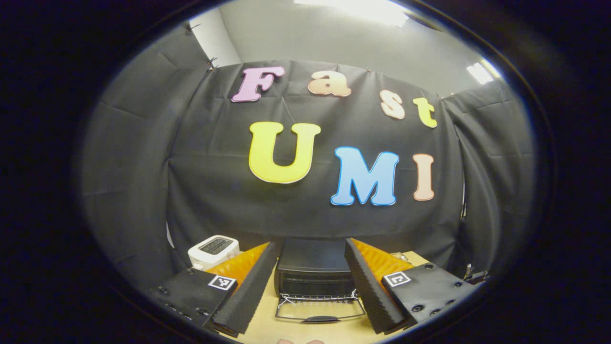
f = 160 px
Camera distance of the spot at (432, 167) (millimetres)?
Around 701 millimetres.

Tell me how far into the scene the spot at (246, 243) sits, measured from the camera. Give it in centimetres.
Around 68.9 centimetres.

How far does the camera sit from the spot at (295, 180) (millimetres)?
Around 686 millimetres.

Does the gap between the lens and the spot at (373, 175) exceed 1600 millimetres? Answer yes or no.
No.

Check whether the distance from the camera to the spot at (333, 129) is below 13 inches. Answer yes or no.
No.

